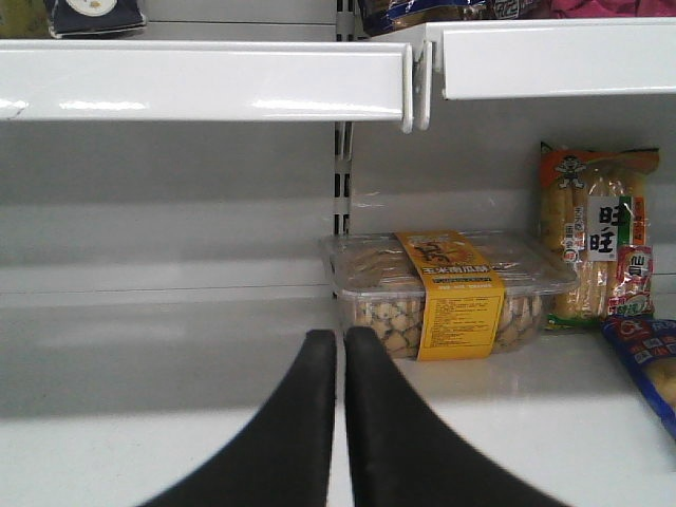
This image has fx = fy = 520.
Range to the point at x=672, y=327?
520 mm
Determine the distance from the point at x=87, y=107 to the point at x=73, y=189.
412 mm
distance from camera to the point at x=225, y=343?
553 mm
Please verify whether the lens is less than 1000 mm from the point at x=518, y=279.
yes
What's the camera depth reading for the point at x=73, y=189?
579 mm
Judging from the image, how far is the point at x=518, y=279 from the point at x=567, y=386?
108 mm
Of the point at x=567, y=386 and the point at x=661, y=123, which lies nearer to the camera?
the point at x=567, y=386
